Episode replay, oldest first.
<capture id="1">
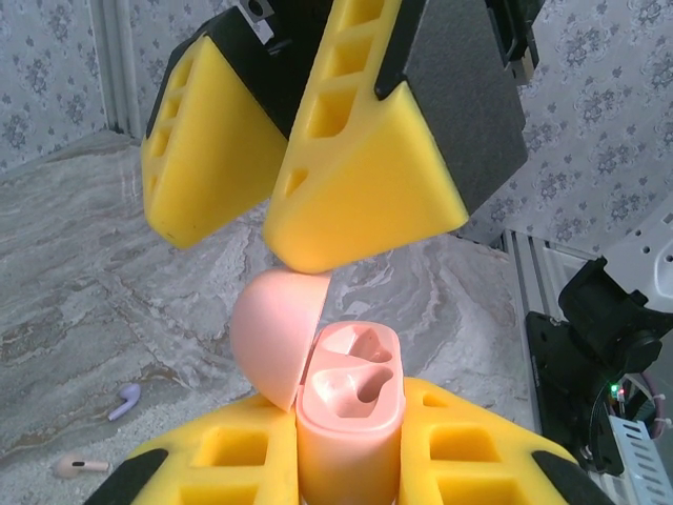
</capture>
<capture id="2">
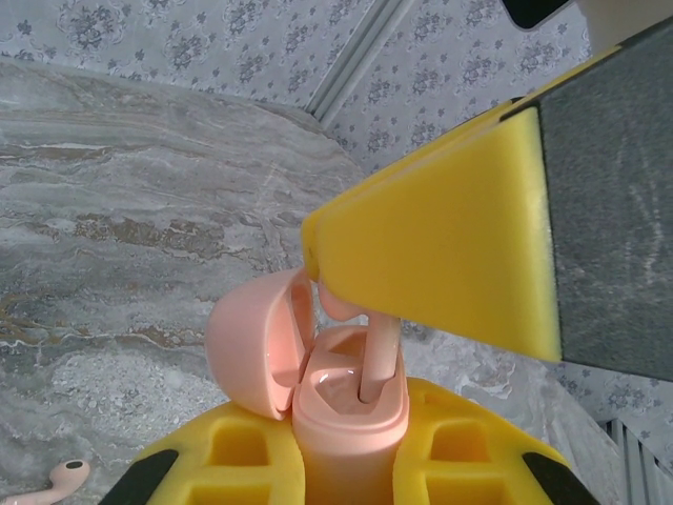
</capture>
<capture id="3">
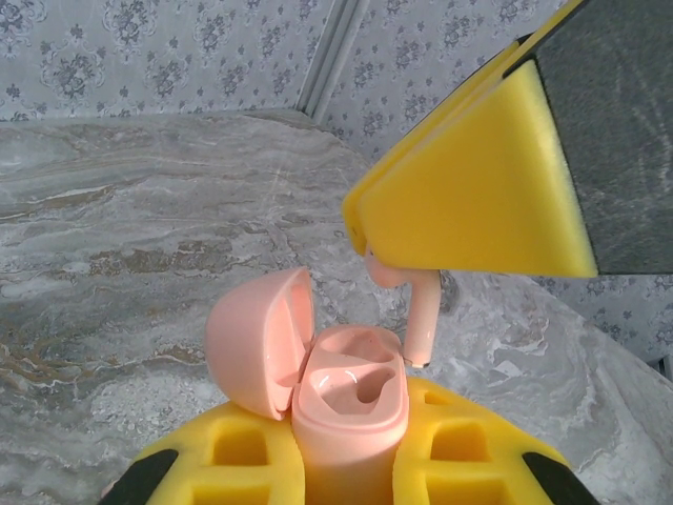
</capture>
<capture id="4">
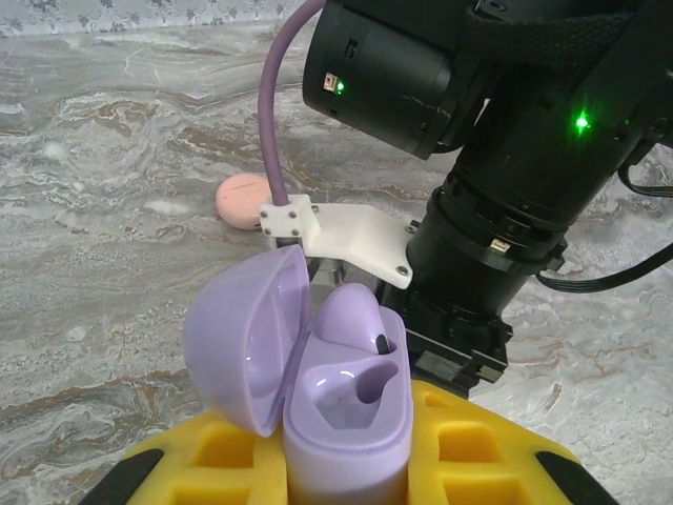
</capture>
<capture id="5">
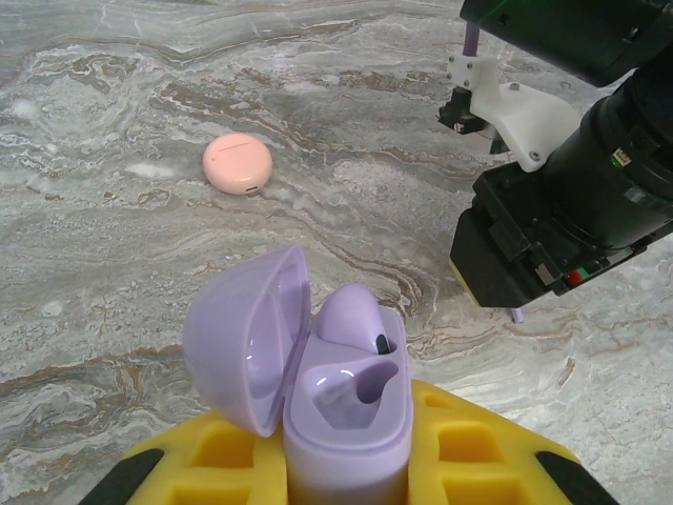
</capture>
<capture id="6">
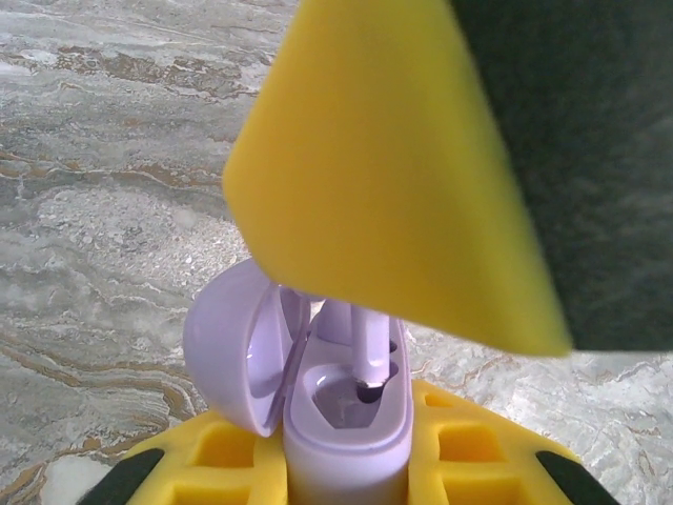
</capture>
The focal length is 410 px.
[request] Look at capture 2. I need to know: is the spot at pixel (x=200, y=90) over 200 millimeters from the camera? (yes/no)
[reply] yes
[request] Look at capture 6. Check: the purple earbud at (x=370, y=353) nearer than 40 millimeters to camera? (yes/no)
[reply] no
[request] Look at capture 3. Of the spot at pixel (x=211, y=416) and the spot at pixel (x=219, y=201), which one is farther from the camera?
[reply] the spot at pixel (x=219, y=201)
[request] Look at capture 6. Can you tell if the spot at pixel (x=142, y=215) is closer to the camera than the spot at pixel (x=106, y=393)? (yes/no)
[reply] no
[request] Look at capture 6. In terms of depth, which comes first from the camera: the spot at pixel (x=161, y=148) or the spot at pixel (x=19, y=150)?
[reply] the spot at pixel (x=19, y=150)
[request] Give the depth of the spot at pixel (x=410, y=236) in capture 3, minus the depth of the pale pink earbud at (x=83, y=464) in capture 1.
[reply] -222 millimeters
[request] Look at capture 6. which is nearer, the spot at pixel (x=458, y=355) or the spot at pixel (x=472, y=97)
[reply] the spot at pixel (x=472, y=97)
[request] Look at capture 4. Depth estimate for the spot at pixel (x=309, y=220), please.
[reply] 197 millimeters
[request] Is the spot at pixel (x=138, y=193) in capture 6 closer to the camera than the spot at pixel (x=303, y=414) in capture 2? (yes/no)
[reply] no
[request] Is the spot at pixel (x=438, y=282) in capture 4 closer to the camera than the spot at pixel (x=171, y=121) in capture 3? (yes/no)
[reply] yes
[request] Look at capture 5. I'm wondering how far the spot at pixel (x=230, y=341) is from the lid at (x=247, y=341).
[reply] 3 millimeters
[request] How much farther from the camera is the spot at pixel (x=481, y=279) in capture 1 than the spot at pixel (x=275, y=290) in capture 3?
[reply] 511 millimeters
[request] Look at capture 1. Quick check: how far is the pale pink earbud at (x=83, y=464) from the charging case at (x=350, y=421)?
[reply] 324 millimeters
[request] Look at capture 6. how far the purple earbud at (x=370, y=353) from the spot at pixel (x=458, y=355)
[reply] 199 millimeters
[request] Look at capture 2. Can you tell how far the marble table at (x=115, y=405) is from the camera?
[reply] 228 millimeters
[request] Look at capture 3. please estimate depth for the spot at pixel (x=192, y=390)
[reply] 270 millimeters
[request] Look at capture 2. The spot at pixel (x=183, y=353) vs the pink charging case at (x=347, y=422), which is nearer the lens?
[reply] the pink charging case at (x=347, y=422)
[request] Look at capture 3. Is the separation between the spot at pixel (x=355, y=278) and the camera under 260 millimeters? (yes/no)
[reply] no
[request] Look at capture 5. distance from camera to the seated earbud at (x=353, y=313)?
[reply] 78 millimeters
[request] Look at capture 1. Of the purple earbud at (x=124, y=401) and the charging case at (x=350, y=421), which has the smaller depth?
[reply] the charging case
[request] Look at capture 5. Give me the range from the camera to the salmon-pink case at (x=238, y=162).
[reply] 292 millimeters
